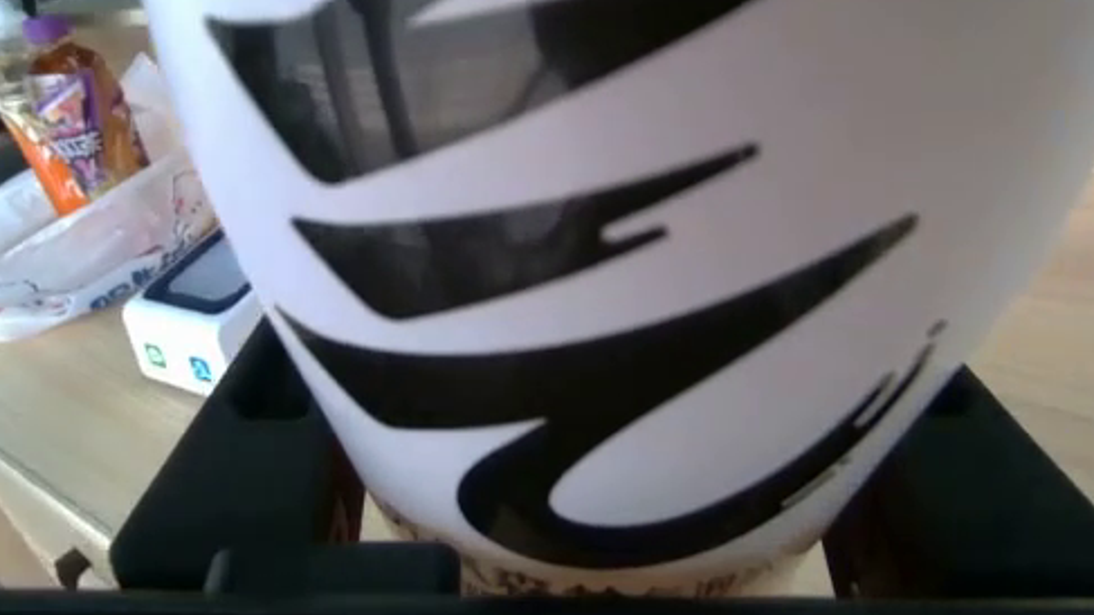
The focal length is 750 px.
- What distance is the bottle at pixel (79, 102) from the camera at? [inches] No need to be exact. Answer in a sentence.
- The depth of the bottle at pixel (79, 102) is 23 in.
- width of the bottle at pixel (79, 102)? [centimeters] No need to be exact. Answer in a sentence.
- Width-wise, the bottle at pixel (79, 102) comes in at 7 cm.
